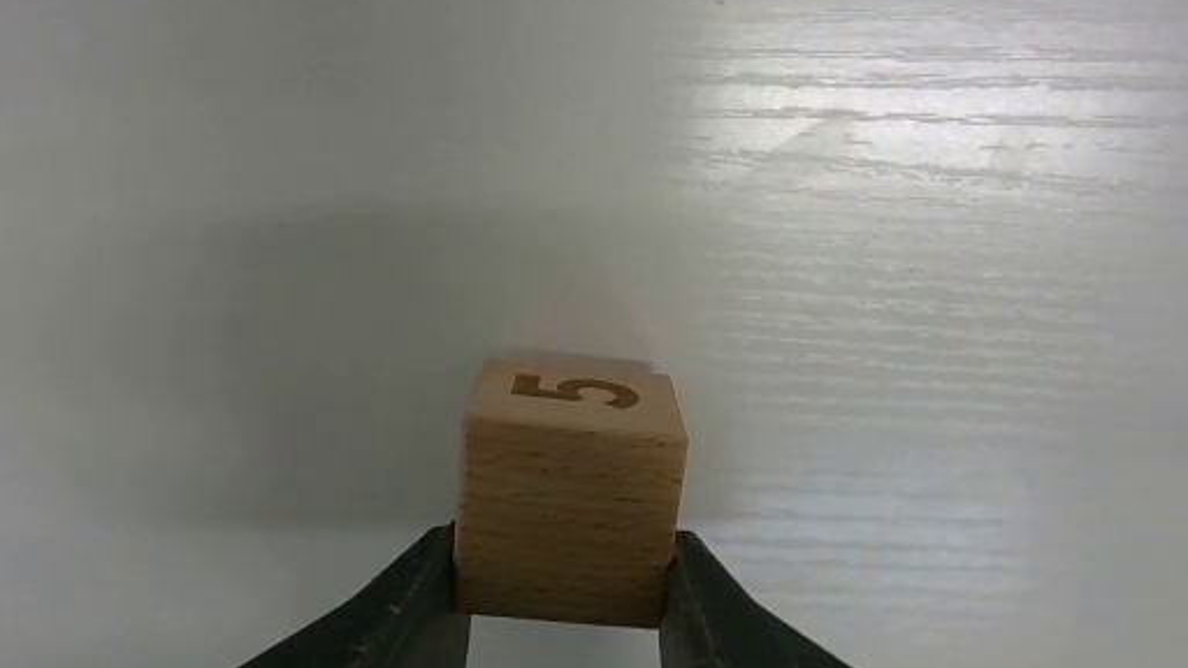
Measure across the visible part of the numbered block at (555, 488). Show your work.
Physical span: about 2.9 cm
Opposite edges: (462, 481), (677, 499)
Span in the image = sqrt((677 - 462)^2 + (499 - 481)^2) = 216 px
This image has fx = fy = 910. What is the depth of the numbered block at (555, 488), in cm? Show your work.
Distance from the camera = focal length * physical span / span in the image = 910 * 2.9 / 216 = 12.2 cm
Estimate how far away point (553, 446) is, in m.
0.119
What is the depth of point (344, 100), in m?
0.135
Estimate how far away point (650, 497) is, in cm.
12.2
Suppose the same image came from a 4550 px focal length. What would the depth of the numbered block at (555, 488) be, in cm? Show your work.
Distance from the camera = focal length * physical span / span in the image = 4550 * 2.9 / 216 = 61.1 cm
